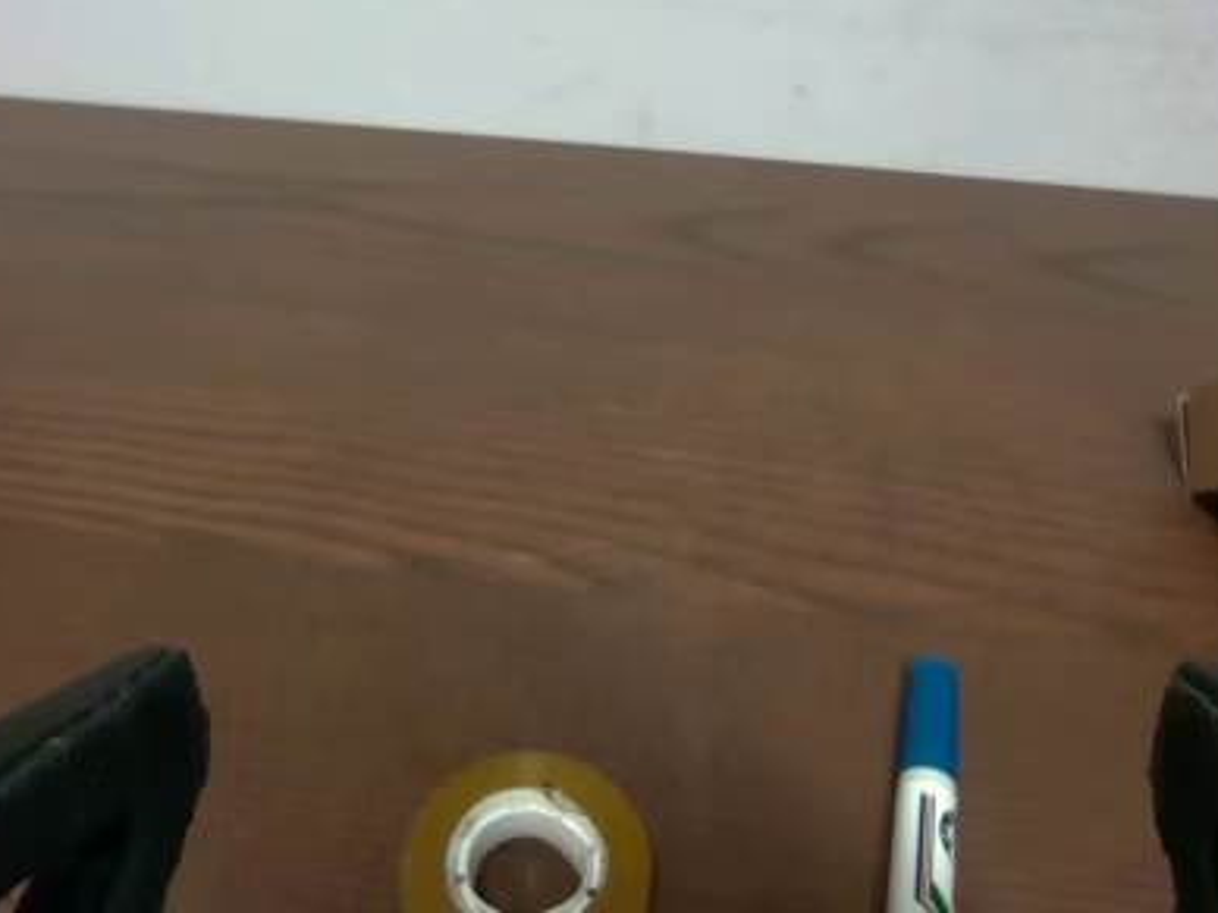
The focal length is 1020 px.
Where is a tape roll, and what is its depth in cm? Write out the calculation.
Position in the image: (525, 792)
Endpoints: (412, 831), (645, 831)
Span in pixels = 645 - 412 = 233 px
True span: about 5.3 cm
Distance = focal length * true span / span in pixels = 1020 * 5.3 / 233 = 23.2 cm
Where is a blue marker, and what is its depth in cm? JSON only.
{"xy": [930, 710], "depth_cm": 27.1}
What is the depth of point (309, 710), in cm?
27.7
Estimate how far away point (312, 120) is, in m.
0.617
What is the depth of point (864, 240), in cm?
52.5
